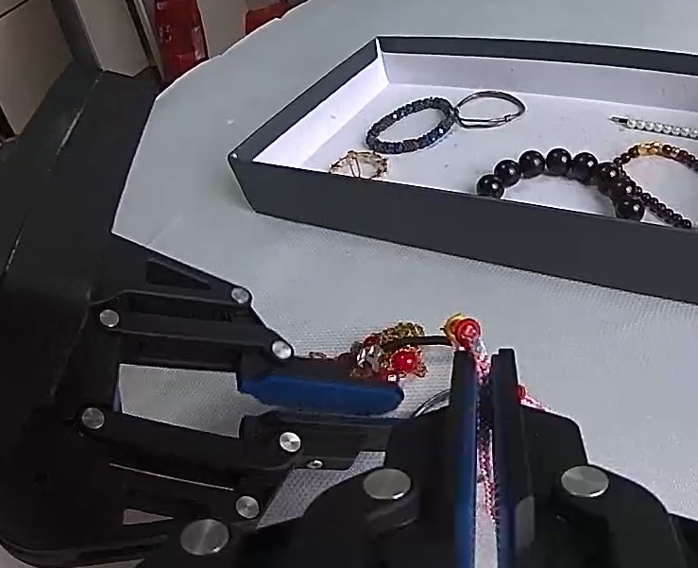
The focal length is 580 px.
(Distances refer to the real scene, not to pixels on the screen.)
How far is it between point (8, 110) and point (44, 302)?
3490 millimetres

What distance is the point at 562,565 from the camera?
0.222 feet

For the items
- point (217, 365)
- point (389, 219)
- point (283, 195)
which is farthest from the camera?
point (283, 195)

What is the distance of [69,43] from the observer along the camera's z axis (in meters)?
3.02

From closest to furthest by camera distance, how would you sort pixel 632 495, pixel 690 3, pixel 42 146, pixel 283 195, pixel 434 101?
1. pixel 632 495
2. pixel 42 146
3. pixel 283 195
4. pixel 434 101
5. pixel 690 3

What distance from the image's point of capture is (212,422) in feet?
0.82

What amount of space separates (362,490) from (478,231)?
0.19 metres

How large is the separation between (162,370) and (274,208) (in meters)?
0.12

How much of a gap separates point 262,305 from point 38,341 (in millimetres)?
199

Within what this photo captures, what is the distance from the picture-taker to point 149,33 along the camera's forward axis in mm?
2531

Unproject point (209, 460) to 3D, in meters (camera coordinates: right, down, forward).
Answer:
(-0.043, 0.052, 0.164)

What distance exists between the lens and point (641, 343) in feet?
0.69

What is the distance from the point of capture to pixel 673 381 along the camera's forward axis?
194 mm

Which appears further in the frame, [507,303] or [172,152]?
[172,152]

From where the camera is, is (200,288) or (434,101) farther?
(434,101)

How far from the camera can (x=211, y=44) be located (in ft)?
7.81

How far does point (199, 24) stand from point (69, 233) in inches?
94.72

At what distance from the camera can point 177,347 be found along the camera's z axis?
0.20 m

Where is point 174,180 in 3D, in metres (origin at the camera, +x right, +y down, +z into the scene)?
(-0.134, -0.074, 0.422)

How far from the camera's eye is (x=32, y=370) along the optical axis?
10.1 cm

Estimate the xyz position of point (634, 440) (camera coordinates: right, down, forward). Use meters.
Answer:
(0.099, 0.058, 0.184)

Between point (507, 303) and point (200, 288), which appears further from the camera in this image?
point (507, 303)

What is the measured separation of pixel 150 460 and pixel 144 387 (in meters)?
0.13
